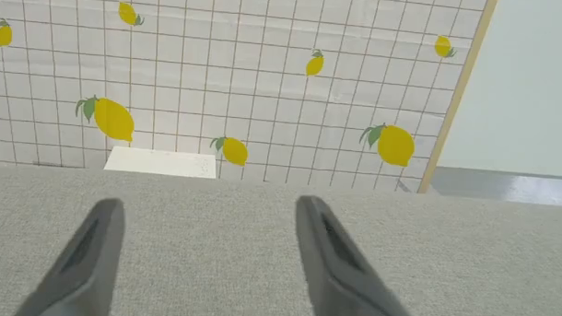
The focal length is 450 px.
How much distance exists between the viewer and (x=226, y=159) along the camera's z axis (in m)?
0.978

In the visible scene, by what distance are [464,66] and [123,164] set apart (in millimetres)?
697

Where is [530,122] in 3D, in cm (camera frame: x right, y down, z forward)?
(61.7, -8.6, 126.4)

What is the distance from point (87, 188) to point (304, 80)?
60.8 centimetres

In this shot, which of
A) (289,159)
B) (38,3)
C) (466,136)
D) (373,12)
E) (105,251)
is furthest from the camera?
(466,136)

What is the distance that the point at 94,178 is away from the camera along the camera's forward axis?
0.408 metres

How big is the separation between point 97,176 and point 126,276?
163 mm

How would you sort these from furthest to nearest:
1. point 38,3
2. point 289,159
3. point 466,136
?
1. point 466,136
2. point 289,159
3. point 38,3

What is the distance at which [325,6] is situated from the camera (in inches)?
34.01

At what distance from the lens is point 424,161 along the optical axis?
1.051 metres

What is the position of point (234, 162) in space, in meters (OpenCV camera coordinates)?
(-0.103, 0.009, 0.983)

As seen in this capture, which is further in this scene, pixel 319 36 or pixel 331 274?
pixel 319 36

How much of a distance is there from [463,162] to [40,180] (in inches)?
44.81

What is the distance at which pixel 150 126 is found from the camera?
0.914 meters

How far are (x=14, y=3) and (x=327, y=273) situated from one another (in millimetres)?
889

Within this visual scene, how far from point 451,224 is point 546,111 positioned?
980 mm

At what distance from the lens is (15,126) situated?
0.866 m

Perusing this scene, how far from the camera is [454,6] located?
0.904 m

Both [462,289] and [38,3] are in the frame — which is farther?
[38,3]

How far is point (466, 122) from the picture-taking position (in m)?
1.232

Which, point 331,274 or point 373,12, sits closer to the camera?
point 331,274

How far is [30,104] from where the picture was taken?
852mm

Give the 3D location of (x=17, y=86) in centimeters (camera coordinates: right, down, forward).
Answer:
(-52.7, -14.9, 82.9)
